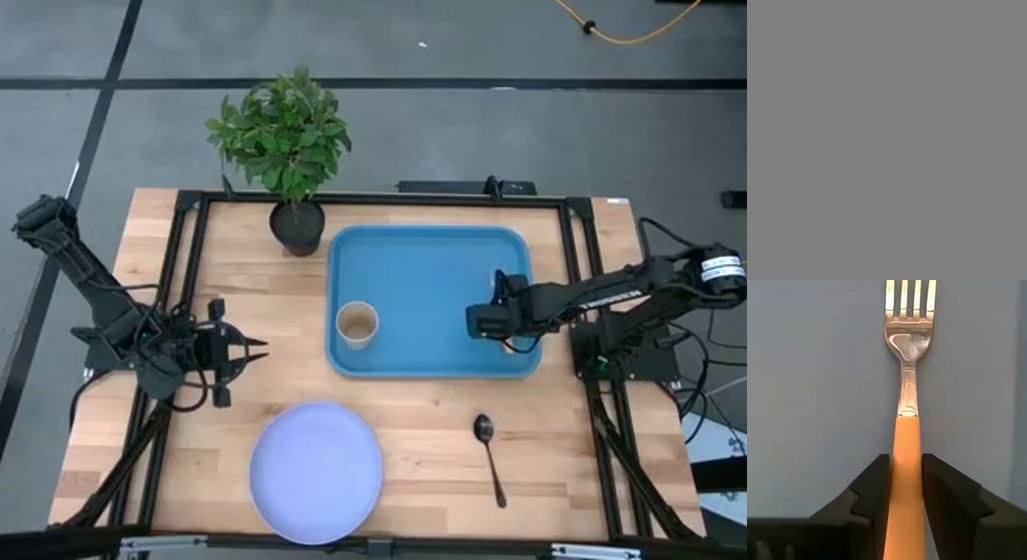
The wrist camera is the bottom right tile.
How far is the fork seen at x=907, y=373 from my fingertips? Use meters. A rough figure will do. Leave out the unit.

0.04

